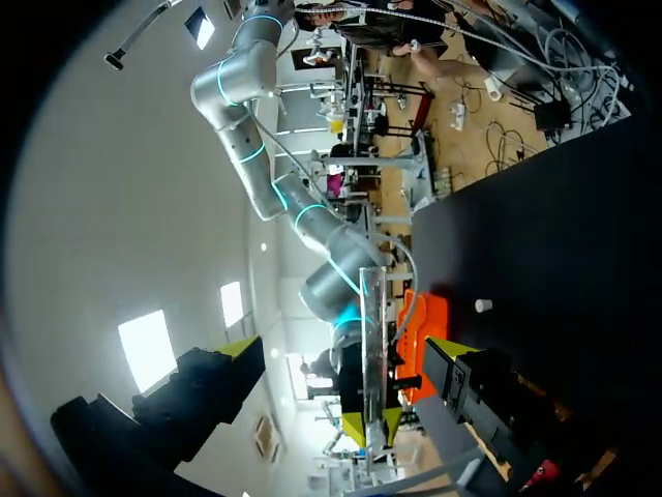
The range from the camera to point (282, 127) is 5.04 meters.
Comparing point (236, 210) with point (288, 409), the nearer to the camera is point (236, 210).
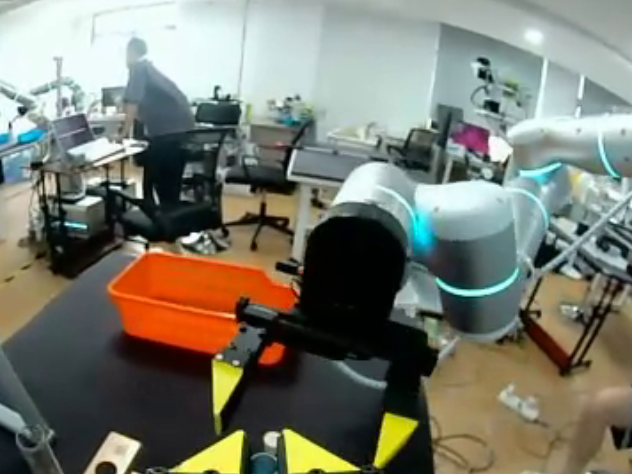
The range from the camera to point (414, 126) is 5.02 meters.
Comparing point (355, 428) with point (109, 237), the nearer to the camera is point (355, 428).
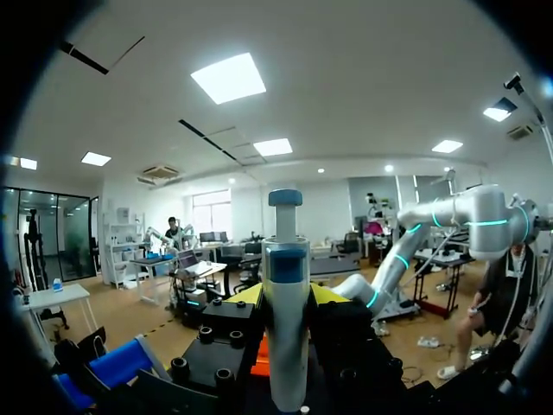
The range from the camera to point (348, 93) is 1.67 meters.
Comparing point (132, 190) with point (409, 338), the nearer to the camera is point (409, 338).
